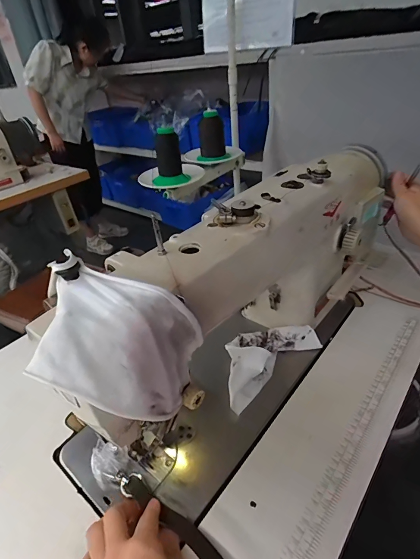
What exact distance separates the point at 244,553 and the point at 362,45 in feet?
6.00

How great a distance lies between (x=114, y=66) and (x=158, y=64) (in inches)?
16.64

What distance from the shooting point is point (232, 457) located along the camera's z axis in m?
0.38

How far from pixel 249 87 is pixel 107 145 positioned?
1289mm

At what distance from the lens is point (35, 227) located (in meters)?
1.60

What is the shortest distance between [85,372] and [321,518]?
0.890 feet

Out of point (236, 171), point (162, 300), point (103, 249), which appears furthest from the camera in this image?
point (103, 249)

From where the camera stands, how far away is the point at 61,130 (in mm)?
1861

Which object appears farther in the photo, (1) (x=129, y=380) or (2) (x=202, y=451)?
(2) (x=202, y=451)

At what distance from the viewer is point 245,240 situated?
0.33m

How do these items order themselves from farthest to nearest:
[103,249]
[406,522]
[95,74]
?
[103,249] > [95,74] > [406,522]

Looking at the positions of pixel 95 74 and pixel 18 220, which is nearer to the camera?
pixel 18 220

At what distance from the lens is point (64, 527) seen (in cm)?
37.0

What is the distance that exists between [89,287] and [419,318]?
512 millimetres

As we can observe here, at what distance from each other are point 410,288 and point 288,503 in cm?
46.1

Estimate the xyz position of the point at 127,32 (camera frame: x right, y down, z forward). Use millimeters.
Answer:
(-575, -1726, 2316)

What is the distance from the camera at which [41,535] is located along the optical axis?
1.175 ft

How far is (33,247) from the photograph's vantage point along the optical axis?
5.500ft

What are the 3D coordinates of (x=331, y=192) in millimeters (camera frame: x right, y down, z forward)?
(162, -117, 444)

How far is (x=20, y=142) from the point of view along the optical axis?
155.9 centimetres

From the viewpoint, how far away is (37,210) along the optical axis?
1.53 meters

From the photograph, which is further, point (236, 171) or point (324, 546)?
point (236, 171)

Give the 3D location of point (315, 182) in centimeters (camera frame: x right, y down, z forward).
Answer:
(13.7, -12.7, 43.4)
